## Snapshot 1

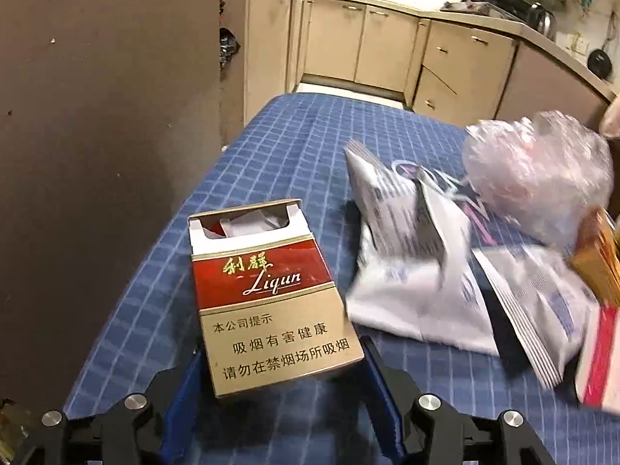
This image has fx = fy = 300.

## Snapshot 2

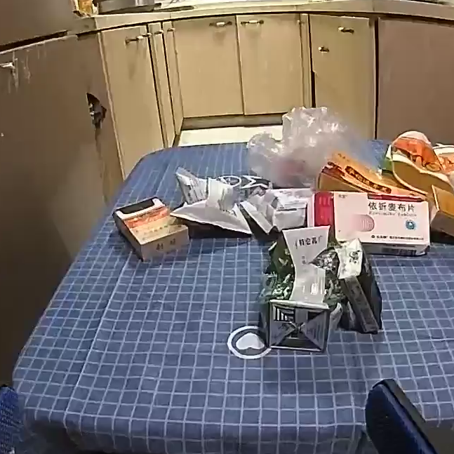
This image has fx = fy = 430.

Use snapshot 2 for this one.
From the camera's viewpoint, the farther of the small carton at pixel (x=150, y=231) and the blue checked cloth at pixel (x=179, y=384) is the small carton.
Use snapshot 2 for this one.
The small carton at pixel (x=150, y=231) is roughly 6 centimeters across.
